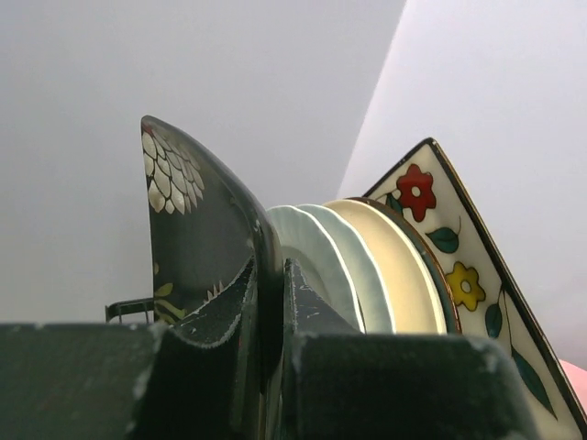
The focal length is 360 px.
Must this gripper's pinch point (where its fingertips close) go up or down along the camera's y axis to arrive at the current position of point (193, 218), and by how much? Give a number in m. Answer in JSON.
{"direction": "up", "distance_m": 0.020}

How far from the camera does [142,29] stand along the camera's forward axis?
290 mm

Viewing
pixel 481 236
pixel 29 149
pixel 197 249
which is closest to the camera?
pixel 197 249

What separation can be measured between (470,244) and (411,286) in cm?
5.5

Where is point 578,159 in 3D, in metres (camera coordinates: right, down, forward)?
(0.478, -0.106, 0.593)

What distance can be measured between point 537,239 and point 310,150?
0.462 metres

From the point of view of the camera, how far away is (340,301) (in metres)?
0.212

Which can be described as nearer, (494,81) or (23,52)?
(23,52)

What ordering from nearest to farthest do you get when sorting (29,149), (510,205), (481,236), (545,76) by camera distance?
1. (481,236)
2. (29,149)
3. (545,76)
4. (510,205)

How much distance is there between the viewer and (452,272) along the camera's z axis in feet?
0.855

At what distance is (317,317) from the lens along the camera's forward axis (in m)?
0.085

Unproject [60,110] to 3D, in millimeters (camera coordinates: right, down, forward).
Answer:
(-174, -84, 267)

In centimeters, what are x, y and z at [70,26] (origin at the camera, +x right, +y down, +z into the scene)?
(-15.5, -13.7, 24.7)

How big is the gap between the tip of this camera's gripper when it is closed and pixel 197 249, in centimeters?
4.9

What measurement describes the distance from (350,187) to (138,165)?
0.585 meters

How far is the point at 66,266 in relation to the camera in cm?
33.3

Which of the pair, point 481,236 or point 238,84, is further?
point 238,84

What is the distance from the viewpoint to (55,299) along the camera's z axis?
1.115ft

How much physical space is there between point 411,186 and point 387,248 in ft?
0.244

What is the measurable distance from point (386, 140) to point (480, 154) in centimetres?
18.5

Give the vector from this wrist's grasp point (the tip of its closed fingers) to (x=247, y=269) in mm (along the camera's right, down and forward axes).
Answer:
(-9, -1, -26)

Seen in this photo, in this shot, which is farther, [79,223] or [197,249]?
[79,223]

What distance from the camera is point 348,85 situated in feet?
2.098

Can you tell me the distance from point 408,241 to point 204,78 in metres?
0.262

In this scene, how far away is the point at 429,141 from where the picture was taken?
265 millimetres

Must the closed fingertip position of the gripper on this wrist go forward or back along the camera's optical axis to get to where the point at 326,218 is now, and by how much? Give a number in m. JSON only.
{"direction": "forward", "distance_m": 0.100}

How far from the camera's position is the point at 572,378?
2.189ft
